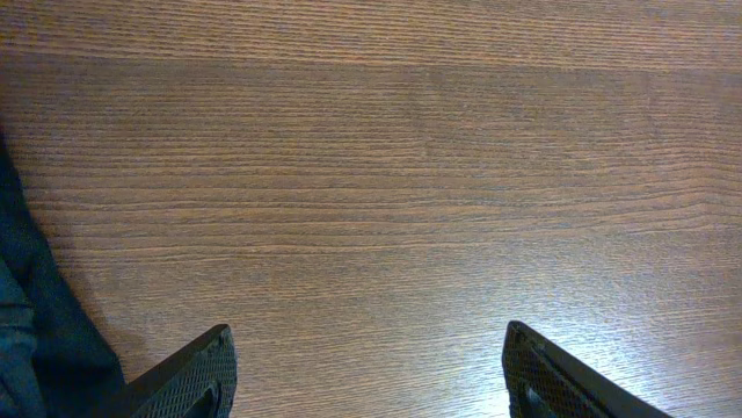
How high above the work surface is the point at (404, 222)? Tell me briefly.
Its height is 0.000 meters.

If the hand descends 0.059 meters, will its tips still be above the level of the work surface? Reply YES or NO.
YES

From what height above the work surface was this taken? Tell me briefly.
It's 0.209 meters up.

